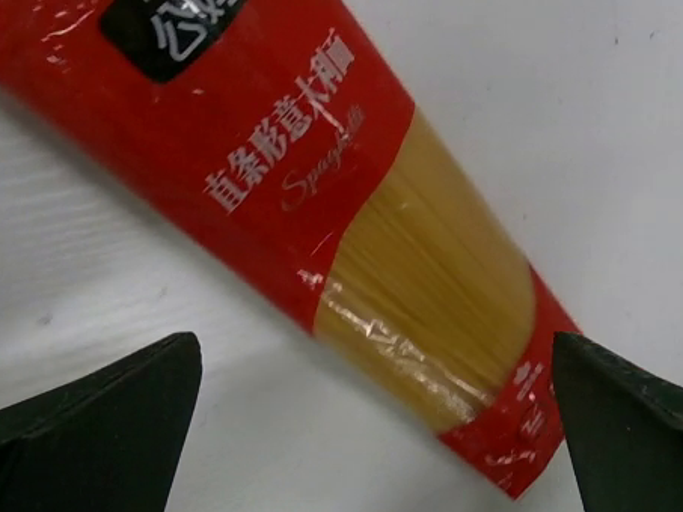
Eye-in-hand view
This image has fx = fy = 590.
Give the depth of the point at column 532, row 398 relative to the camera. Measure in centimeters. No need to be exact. about 25 cm
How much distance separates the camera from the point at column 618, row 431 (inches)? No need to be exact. about 4 in
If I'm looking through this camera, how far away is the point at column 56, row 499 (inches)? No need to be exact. about 4 in
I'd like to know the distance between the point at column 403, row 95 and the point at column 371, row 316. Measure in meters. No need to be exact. about 0.07 m
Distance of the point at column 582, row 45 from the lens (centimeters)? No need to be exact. about 26 cm
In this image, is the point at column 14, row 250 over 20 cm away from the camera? no
